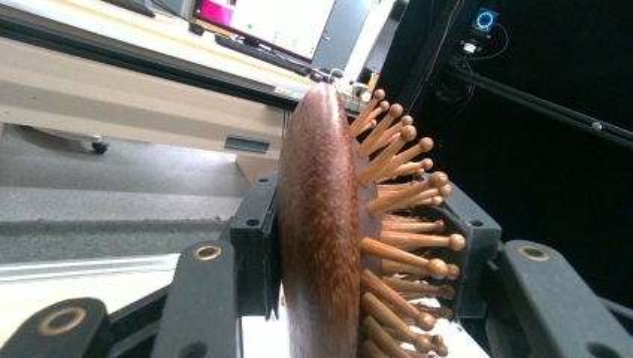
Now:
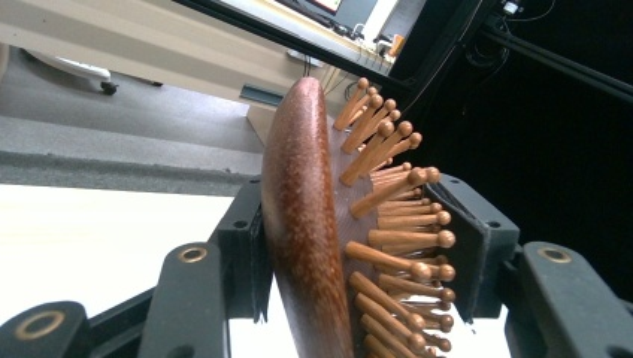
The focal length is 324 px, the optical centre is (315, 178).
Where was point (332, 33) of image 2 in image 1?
[307, 81]
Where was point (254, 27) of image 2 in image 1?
[229, 89]
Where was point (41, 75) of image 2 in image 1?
[34, 141]
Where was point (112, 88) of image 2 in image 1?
[103, 148]
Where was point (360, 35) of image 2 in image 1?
[337, 78]
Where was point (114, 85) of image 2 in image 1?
[104, 145]
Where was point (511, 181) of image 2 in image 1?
[491, 209]
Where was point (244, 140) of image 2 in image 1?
[233, 186]
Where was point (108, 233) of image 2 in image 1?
hidden
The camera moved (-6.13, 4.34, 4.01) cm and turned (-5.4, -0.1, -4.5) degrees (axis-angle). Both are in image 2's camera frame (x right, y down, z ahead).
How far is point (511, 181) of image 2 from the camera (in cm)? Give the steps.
Match in image 1: (491, 209)
Lens distortion: small
Corrected for the turn = (491, 209) rotated by (5.4, 0.1, 4.5) degrees = (489, 192)
Disparity in x = 489 - 511 = -22 px
Pixels from centre = 489 - 315 = 174 px
Depth = (focal length · move right - pixels from centre · move ahead) / disparity = (324 · (-6.13) - 174 · 4.01) / (-22) = (-1986.12 - 697.74) / (-22) = -2683.86 / (-22) = 122.0 cm
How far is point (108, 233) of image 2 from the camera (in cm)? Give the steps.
Match in image 1: hidden, so can't triangulate
Estimated depth ≈ 26.6 cm
